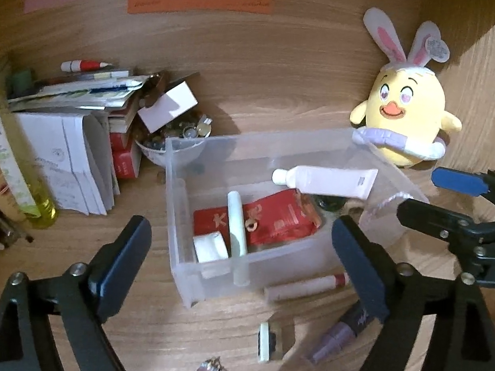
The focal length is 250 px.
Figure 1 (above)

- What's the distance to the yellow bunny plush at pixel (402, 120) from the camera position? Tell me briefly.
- 32.4cm from the camera.
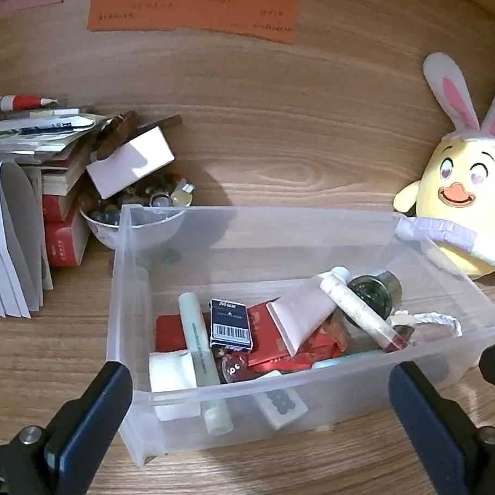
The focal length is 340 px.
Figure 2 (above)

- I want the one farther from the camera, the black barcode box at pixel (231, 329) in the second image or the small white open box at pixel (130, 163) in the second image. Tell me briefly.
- I'd go with the small white open box.
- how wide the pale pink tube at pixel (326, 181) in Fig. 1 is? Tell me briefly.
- Best guess: 3.0cm.
